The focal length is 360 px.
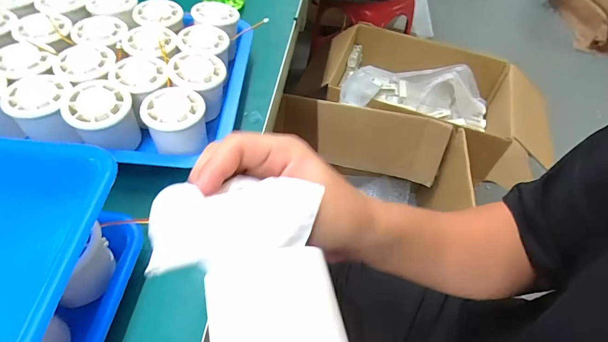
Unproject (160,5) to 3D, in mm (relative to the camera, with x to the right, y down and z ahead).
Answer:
(-171, -198, 430)

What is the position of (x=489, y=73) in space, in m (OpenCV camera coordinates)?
(0.588, -0.308, 1.134)

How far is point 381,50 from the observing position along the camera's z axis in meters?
1.161

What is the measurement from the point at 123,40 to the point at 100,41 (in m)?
0.023

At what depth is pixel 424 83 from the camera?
1174 mm

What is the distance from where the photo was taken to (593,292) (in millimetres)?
237

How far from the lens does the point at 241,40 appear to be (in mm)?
443

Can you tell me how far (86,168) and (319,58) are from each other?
1182 mm

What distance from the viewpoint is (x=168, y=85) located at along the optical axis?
355 mm

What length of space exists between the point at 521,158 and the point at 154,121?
1.343m

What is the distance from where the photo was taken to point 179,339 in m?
0.261

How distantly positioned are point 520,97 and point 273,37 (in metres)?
0.990

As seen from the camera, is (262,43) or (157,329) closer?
(157,329)

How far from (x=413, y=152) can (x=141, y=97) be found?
0.725m

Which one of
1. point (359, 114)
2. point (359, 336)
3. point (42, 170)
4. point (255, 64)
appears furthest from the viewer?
point (359, 114)

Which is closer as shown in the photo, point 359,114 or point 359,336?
point 359,336

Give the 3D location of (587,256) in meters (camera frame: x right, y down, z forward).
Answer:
(0.190, 0.058, 0.241)

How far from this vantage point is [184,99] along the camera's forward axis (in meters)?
0.345

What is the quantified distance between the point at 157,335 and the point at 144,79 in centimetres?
23.7

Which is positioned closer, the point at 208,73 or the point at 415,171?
the point at 208,73

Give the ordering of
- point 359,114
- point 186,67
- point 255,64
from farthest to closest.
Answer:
point 359,114 > point 255,64 > point 186,67

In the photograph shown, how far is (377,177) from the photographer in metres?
1.077

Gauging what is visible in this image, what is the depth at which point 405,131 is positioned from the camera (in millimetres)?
911
